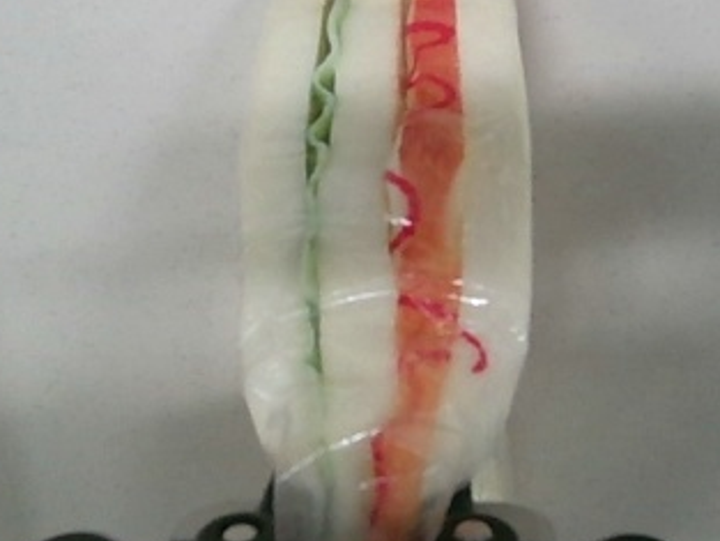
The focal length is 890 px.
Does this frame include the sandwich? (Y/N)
Y
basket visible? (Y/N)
N
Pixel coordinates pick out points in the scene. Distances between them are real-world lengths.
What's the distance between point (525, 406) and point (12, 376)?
12 cm
